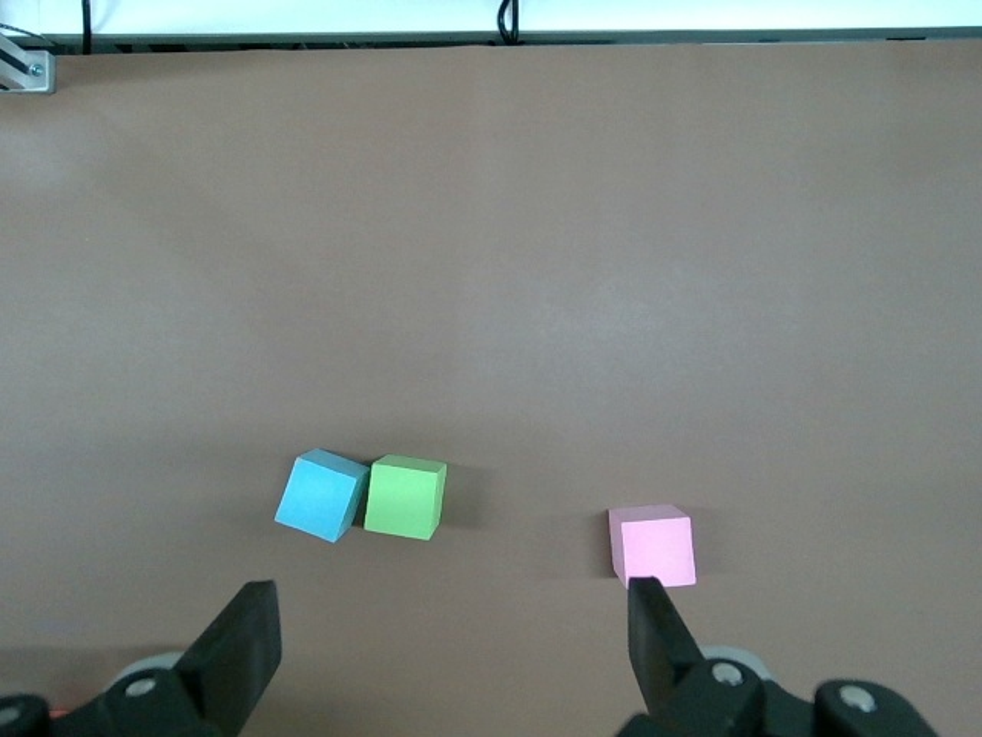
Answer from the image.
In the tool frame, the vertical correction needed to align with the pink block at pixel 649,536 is 12.7cm down.
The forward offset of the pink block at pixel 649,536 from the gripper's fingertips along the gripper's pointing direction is 34.5cm.
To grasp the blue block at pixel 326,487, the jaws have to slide left.
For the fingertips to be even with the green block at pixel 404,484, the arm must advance 35.5cm.
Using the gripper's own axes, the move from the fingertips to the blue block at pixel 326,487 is 13.6cm left, 8.6cm down and 35.8cm forward.
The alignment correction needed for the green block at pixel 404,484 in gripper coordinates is 6.5cm left and 8.2cm down.
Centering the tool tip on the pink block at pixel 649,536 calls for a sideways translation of 15.1cm right.
